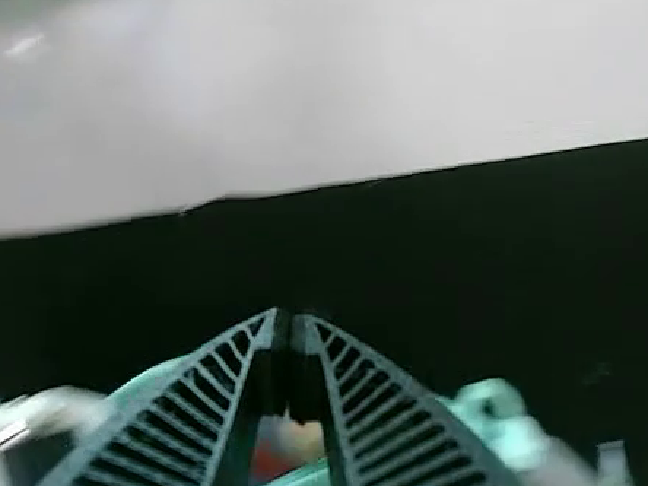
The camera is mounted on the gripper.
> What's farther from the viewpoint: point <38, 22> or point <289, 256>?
point <289, 256>
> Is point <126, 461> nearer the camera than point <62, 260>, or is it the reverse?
point <126, 461>
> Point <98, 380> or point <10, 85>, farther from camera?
point <98, 380>
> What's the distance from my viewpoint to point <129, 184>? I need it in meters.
0.553 meters
